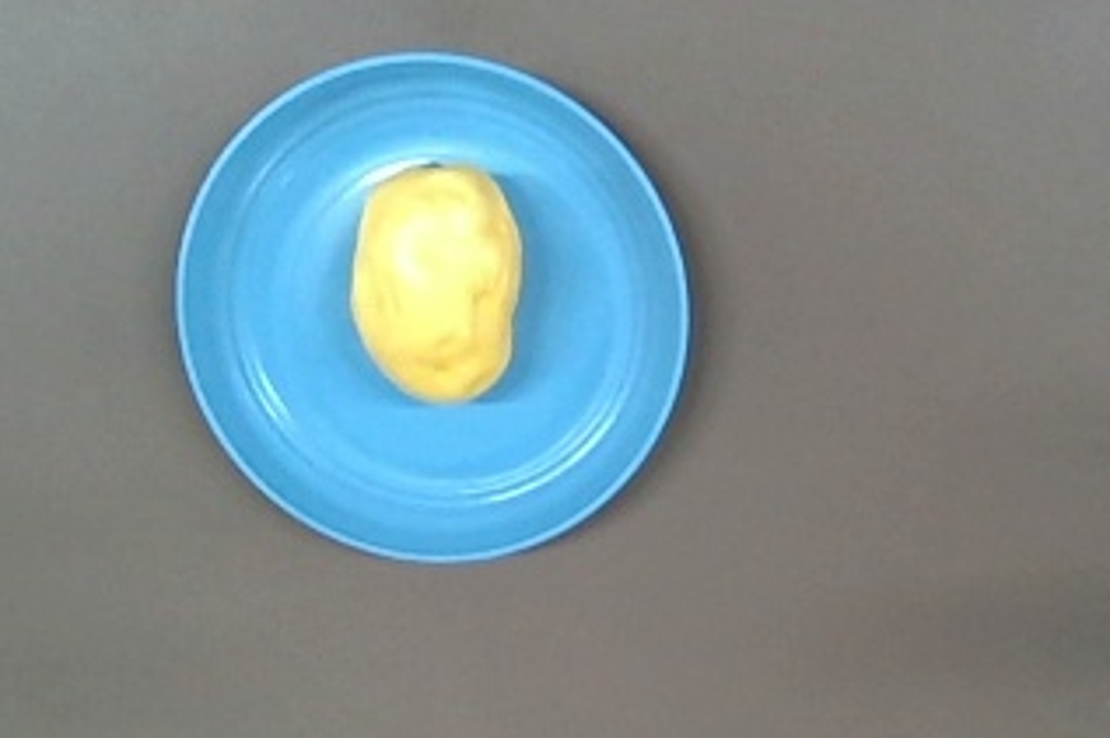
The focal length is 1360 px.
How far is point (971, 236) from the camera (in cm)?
54.0
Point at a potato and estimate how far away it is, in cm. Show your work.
Position in the image: (442, 285)
Opposite edges: (435, 166), (435, 400)
Span in pixels = 400 - 166 = 234 px
Real span ≈ 8.8 cm
Depth = focal length × real span / span in pixels = 1360 × 8.8 / 234 = 51.1 cm
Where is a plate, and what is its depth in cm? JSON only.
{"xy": [590, 358], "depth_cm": 54.7}
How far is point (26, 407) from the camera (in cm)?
56.0
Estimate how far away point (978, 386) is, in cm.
55.4
